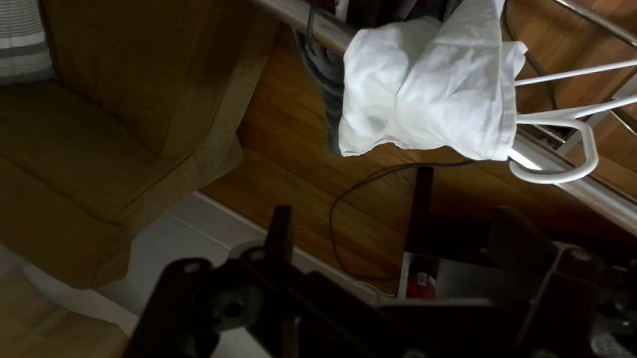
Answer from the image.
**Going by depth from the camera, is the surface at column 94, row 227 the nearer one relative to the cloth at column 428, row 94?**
no

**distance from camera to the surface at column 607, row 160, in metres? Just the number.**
1.064

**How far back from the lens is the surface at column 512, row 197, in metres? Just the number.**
1.207

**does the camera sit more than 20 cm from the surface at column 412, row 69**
yes

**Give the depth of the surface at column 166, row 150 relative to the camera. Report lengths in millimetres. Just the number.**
942

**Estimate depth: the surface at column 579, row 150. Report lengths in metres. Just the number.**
1.061

